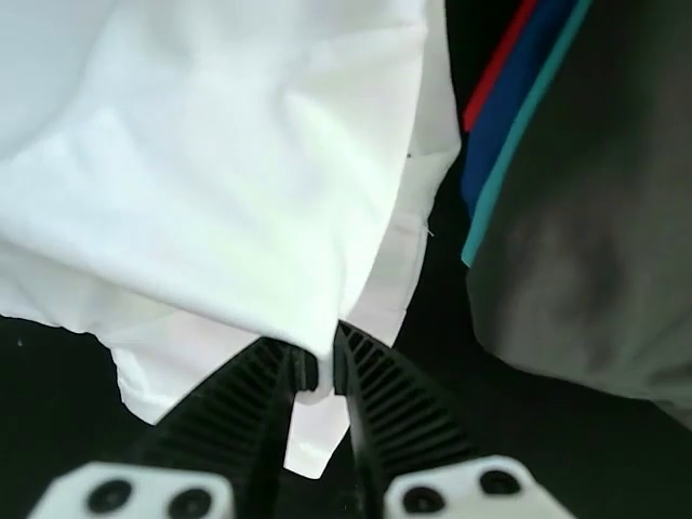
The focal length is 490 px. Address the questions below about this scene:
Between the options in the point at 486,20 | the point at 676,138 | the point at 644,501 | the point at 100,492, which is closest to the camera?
the point at 100,492

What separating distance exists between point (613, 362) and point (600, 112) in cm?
7.9

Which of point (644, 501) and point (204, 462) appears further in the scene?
point (644, 501)

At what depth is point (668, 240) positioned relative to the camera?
14.4 cm

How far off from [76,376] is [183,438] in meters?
0.191

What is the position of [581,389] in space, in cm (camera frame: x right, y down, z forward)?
(12.4, 7.1, 25.5)

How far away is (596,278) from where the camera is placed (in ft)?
0.494

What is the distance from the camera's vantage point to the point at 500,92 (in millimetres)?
183

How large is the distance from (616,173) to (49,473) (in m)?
0.298

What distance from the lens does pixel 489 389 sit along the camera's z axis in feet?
0.831

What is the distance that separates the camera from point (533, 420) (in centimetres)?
25.9

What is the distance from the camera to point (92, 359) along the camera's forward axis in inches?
9.55

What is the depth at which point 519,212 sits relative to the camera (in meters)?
0.160

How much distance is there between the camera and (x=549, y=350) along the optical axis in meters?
0.157

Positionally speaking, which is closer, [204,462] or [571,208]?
[204,462]

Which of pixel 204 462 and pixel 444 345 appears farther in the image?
pixel 444 345

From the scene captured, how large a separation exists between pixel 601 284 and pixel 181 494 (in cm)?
13.2

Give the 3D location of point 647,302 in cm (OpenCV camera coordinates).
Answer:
(9.4, 1.5, 15.1)

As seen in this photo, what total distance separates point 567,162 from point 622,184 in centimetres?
1.7

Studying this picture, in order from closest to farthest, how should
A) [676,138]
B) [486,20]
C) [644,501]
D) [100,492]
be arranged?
1. [100,492]
2. [676,138]
3. [486,20]
4. [644,501]

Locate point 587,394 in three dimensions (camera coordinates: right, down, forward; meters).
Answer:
(0.127, 0.074, 0.256)

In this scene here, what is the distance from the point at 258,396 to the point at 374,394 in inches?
0.93

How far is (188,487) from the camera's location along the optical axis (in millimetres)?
73
